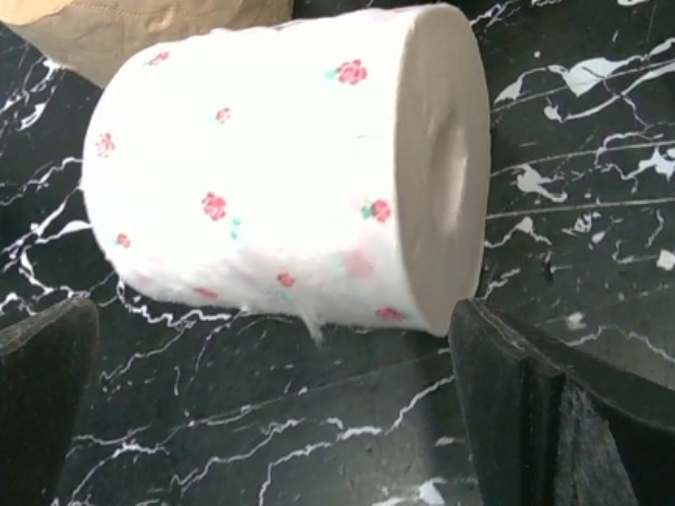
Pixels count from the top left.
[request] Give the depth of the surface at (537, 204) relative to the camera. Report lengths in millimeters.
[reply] 240 mm
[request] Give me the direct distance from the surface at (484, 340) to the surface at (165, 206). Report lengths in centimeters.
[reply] 11.2 cm
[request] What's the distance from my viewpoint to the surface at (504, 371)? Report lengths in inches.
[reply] 4.5 in
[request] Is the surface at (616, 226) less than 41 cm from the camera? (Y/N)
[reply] Y
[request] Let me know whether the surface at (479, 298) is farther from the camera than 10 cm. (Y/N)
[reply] Y
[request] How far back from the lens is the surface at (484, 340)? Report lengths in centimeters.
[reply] 12.6 cm
